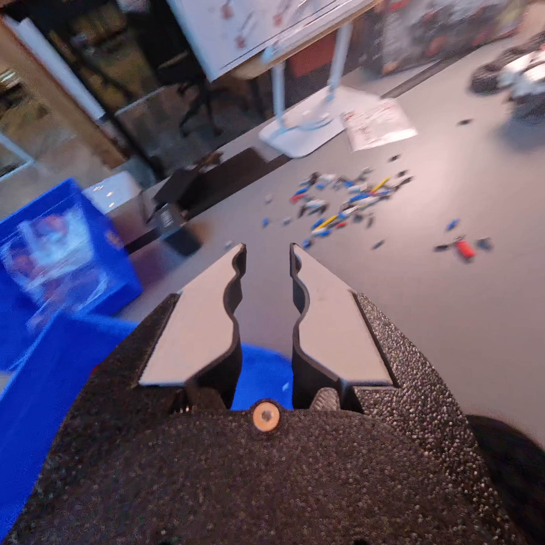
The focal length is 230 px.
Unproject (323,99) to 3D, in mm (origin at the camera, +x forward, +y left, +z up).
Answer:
(524, -116, 397)

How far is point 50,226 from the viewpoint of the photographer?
0.424 m

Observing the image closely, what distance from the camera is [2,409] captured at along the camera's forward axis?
234mm

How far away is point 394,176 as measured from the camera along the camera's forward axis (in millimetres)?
370

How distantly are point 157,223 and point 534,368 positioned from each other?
0.494 meters

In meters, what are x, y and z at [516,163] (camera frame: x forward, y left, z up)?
(0.323, -0.344, 0.153)

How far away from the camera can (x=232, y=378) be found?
0.075 metres

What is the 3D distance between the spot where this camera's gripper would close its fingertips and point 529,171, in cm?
40.4

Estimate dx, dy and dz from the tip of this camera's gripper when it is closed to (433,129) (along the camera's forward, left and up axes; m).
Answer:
(0.245, -0.279, 0.234)

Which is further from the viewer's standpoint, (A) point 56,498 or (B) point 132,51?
(B) point 132,51

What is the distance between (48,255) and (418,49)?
0.834 meters

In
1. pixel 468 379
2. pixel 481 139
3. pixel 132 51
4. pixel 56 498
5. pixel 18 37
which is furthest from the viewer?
pixel 132 51

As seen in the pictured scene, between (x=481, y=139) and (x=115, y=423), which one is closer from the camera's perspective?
(x=115, y=423)

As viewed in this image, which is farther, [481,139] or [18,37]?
[18,37]

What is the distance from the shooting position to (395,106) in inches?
17.94

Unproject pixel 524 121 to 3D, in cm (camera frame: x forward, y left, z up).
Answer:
(35.4, -39.0, 23.4)

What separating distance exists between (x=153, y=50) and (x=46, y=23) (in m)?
0.909

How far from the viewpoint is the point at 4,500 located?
236 mm

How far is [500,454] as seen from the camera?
0.595ft

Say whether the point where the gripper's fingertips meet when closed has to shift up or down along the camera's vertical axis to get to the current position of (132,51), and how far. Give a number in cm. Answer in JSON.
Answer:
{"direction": "up", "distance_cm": 345.9}

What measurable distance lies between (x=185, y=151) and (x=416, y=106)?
6.608 ft

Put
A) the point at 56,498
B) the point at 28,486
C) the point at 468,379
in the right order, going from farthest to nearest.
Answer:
1. the point at 28,486
2. the point at 468,379
3. the point at 56,498

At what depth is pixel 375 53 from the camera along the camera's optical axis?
0.498 m

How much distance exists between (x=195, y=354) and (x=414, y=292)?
0.929 ft

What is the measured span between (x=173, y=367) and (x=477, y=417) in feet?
0.875

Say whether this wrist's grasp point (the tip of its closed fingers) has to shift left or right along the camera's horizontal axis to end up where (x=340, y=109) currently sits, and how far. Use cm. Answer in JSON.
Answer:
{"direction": "right", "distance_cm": 14.5}

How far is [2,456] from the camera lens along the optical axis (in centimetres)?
23.4
